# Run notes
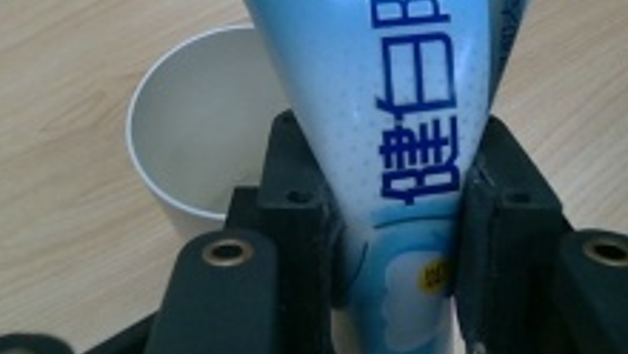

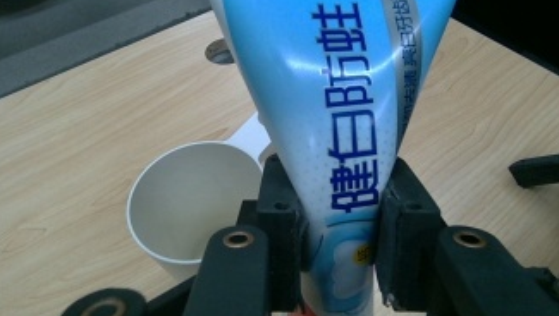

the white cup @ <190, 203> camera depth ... 24.4 centimeters.
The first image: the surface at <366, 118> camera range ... 8.2 centimeters.
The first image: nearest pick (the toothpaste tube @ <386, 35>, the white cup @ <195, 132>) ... The toothpaste tube.
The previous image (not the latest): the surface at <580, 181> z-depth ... 29.5 centimeters.
